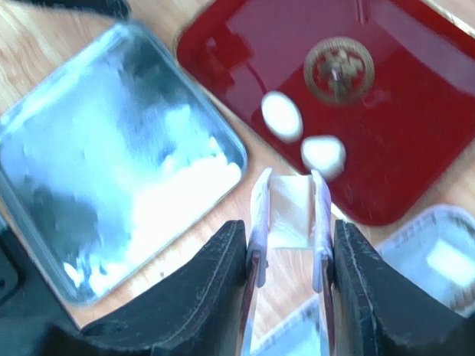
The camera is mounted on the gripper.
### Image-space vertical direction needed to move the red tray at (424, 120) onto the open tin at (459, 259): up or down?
down

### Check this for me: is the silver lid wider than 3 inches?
Yes.

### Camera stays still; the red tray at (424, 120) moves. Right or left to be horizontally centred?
left

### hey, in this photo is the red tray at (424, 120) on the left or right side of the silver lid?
right

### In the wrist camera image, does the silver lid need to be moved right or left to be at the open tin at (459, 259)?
right

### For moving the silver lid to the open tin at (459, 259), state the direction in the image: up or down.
down

